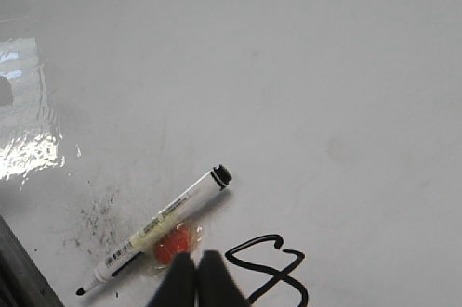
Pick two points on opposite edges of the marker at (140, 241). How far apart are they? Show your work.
True size ≈ 14.4 cm
Edge pixels: (77, 294), (227, 170)
Size in the image = √((227 - 77)² + (294 - 170)²) = 195 px
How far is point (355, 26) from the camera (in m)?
0.315
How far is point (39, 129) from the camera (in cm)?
48.2
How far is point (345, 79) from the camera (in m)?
0.302
